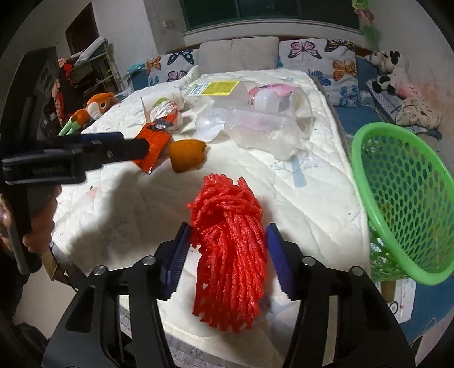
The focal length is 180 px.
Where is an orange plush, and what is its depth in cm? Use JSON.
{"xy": [186, 155], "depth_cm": 20.2}
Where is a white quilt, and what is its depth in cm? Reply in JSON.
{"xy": [112, 220], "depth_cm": 17.3}
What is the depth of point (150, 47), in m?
1.193
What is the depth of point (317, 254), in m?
0.116
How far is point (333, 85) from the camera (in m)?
0.823
